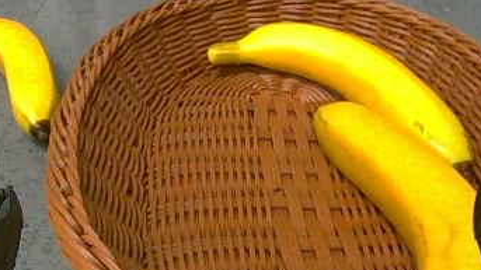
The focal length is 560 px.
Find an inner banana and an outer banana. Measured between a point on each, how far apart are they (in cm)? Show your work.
Inner banana: at (352, 76), depth ≈ 37.1 cm
Outer banana: at (421, 249), depth ≈ 24.5 cm
Offset across the image ≈ 7.7 cm
Depth offset = 37.1 - 24.5 = 12.6 cm
Straight-line distance = sqrt(offset across the image^2 + depth offset^2) = sqrt(7.7^2 + 12.6^2) = 14.8 cm
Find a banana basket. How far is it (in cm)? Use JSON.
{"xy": [114, 192], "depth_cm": 29.3}
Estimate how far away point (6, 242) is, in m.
0.093
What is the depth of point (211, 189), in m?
0.319
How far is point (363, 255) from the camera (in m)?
0.277
